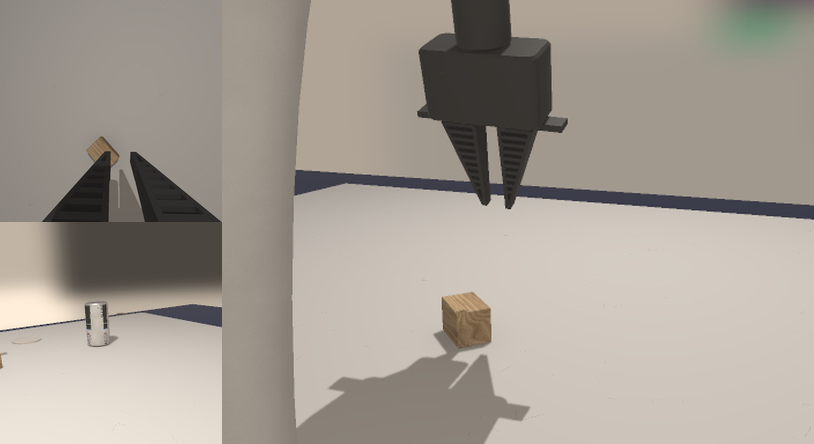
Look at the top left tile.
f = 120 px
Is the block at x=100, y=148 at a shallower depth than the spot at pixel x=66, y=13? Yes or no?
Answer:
yes
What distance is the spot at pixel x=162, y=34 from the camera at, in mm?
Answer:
292 mm
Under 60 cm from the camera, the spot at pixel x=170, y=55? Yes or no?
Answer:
yes
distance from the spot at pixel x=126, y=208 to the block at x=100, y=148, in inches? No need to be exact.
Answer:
5 in
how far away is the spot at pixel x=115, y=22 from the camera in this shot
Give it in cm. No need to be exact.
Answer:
31 cm
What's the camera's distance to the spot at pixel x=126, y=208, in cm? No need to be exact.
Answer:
23 cm
